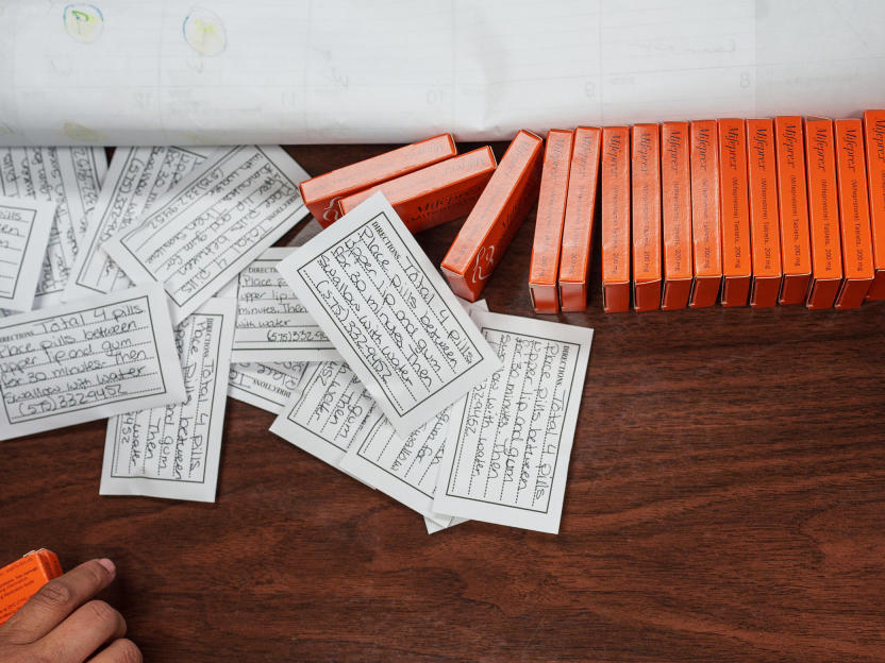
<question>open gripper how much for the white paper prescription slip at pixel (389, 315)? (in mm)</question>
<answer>About 52 mm</answer>
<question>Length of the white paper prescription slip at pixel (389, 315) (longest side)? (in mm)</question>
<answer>About 89 mm</answer>
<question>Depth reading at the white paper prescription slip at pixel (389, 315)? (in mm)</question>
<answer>About 499 mm</answer>
